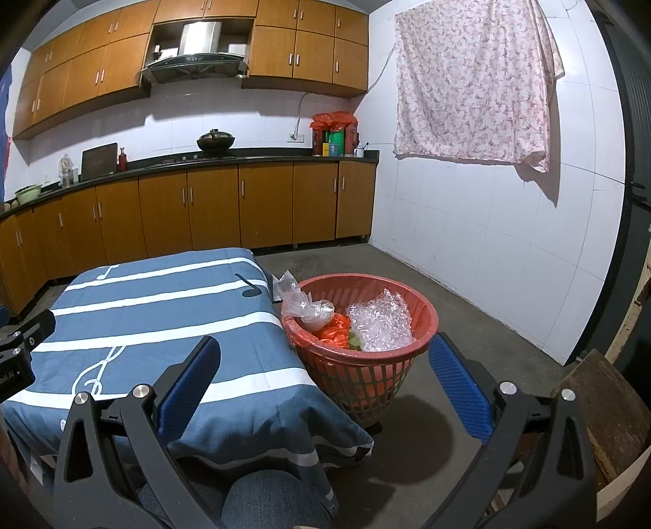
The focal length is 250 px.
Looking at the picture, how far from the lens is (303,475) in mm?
249

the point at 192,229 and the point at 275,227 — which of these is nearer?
the point at 192,229

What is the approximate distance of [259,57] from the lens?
4.763ft

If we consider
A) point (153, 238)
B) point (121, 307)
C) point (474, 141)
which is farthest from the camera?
point (153, 238)

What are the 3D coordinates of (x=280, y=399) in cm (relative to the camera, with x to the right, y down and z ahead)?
(-5.0, 14.9, 24.6)

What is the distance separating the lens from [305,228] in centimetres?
202.0

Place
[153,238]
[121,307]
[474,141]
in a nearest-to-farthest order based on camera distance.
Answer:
[121,307]
[474,141]
[153,238]

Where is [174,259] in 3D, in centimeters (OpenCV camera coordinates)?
(-40.7, -1.3, 59.1)

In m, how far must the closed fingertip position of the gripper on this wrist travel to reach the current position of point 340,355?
0.203

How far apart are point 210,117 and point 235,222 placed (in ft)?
3.493

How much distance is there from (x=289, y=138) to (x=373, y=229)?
3.901 feet

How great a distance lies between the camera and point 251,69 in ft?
4.845

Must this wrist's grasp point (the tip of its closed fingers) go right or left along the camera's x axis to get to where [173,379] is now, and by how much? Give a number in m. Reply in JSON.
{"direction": "left", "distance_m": 0.057}

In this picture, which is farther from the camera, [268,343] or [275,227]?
[275,227]

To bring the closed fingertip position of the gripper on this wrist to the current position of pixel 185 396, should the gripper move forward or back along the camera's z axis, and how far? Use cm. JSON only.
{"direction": "back", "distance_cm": 5.5}

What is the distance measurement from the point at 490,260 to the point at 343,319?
1.192 meters

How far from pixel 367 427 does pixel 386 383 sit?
0.588 feet

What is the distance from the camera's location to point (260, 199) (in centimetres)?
176.9

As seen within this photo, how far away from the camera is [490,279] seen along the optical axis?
1228 mm

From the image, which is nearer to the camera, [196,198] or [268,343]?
[268,343]

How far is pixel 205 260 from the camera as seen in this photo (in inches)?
23.39

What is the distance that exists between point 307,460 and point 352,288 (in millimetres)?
381

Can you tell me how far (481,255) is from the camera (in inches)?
50.09

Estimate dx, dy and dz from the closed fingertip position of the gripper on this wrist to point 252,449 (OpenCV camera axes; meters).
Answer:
(-0.084, 0.173, 0.091)

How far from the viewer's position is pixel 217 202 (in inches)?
64.44

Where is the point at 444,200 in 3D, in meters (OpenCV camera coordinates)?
(0.775, -0.422, 1.472)

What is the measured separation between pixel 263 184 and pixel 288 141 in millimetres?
751
